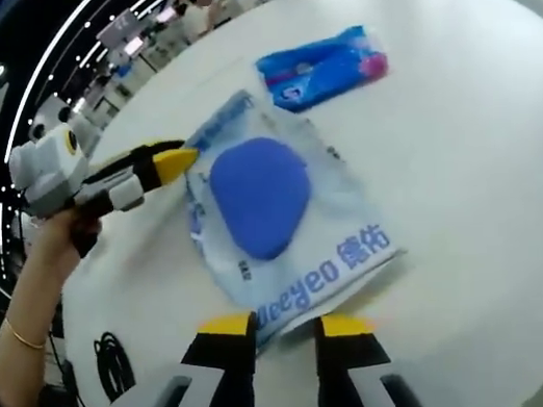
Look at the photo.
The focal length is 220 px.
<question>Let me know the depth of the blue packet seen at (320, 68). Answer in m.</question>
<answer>Close to 0.192 meters.</answer>
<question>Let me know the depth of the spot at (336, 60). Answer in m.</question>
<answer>Close to 0.186 meters.</answer>
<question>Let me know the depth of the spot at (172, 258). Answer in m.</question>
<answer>Close to 0.193 meters.</answer>
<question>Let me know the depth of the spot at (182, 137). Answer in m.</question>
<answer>Close to 0.287 meters.</answer>
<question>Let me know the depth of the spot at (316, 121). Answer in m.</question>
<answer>Close to 0.184 meters.</answer>
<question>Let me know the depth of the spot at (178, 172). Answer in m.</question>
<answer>Close to 0.206 meters.</answer>
